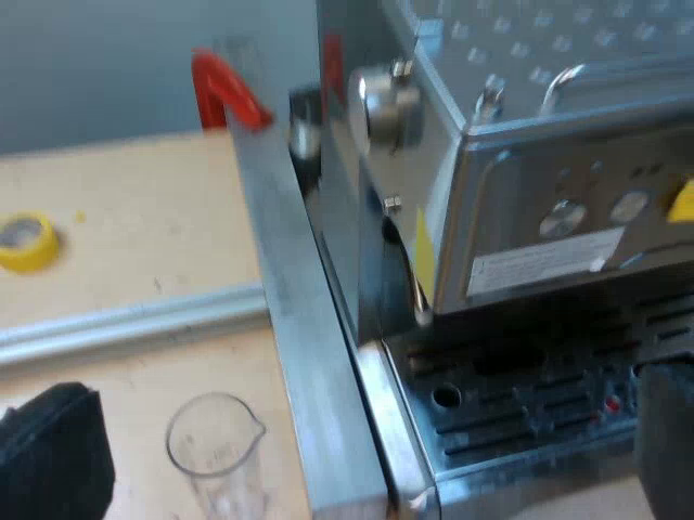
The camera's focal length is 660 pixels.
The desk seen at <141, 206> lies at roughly 26.5 inches from the camera.
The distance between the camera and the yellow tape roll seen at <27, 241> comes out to 24.0 inches.
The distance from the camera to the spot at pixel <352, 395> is 18.6 inches.
